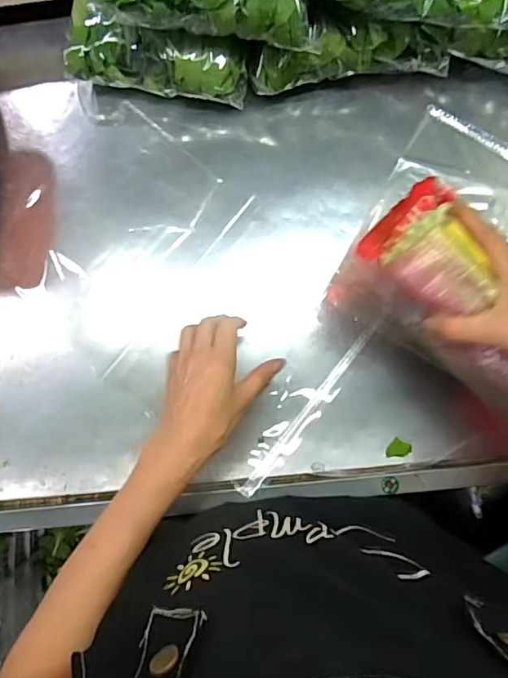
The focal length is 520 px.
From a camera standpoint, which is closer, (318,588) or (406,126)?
(318,588)

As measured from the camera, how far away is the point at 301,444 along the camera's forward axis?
0.52 metres

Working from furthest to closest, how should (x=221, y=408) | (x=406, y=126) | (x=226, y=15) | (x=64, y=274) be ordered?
(x=406, y=126), (x=64, y=274), (x=226, y=15), (x=221, y=408)

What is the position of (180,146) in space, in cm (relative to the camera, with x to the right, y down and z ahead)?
(-8.2, -21.1, 56.1)

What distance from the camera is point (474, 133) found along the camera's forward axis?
0.58 metres

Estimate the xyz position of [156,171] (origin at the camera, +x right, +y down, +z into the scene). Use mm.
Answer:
(-107, -184, 558)

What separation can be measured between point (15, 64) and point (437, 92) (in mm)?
480

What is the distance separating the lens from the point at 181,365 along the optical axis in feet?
1.45

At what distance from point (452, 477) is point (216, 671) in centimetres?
35.7

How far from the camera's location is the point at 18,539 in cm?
115.4

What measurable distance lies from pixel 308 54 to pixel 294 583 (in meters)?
0.48

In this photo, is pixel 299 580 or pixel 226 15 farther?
pixel 226 15

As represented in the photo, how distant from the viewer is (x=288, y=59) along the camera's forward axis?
523mm

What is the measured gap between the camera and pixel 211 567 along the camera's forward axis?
1.092ft

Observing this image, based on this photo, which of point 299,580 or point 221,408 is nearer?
point 299,580

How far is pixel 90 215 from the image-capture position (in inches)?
21.71

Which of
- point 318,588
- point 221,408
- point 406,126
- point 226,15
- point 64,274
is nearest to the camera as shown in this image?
point 318,588

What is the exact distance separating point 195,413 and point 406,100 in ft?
1.44

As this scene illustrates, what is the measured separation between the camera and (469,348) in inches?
16.84

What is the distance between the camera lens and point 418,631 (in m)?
0.24

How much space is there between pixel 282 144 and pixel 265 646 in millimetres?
496

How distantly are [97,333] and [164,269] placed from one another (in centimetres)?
9.7

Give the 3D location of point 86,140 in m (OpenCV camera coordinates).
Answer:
(-0.187, -0.221, 0.560)
